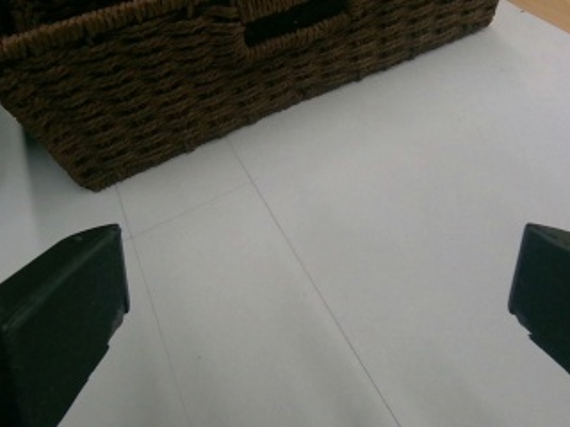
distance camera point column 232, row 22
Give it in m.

0.236 metres

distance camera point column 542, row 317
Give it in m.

0.084 metres

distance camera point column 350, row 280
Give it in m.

0.228 metres

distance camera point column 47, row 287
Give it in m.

0.063 metres

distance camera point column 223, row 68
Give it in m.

0.268 metres

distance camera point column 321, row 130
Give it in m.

0.299 metres

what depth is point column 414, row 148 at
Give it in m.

0.279 metres

